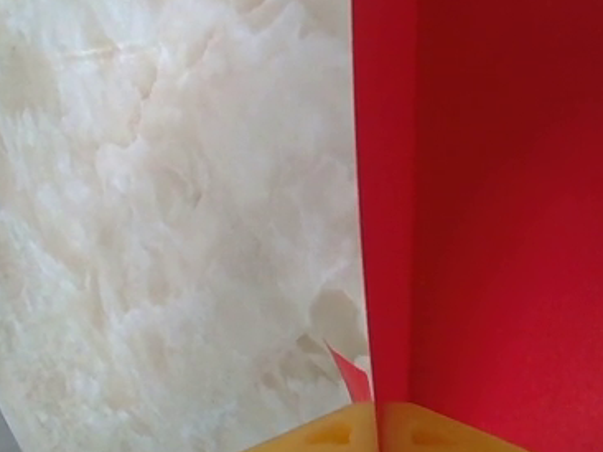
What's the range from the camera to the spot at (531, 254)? Roughly 140 mm
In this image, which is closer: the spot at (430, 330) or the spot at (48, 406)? The spot at (430, 330)
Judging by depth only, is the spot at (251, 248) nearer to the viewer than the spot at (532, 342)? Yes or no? No
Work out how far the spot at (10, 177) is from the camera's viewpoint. Roughly 390 mm
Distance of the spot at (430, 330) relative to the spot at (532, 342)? Roughly 26 mm
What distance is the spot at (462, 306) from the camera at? Roughly 155 mm
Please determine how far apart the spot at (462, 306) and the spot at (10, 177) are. Roughly 314 mm
